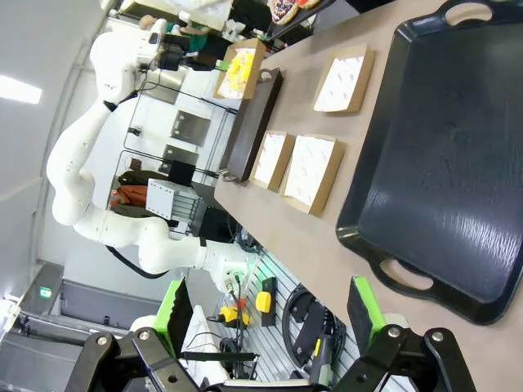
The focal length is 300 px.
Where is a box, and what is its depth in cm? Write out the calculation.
Pixel: (274, 151)
Endpoints: (262, 187), (282, 131)
Size in the image = sqrt((282 - 262)^2 + (187 - 131)^2) = 59 px
Physical size: about 15.1 cm
Distance = focal length * physical size / size in the image = 300 * 15.1 / 59 = 76.8 cm
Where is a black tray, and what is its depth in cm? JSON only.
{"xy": [433, 204], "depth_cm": 32.4}
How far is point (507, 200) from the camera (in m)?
0.234
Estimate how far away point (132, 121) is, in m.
3.740
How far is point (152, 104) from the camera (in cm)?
379.7
